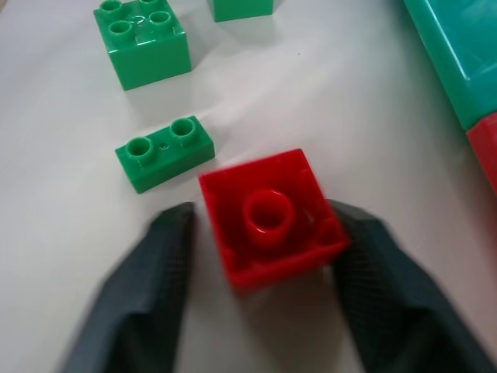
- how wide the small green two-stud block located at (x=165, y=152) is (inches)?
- Looks like 0.7in.
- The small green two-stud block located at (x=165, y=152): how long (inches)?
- Best guess, 1.2in.
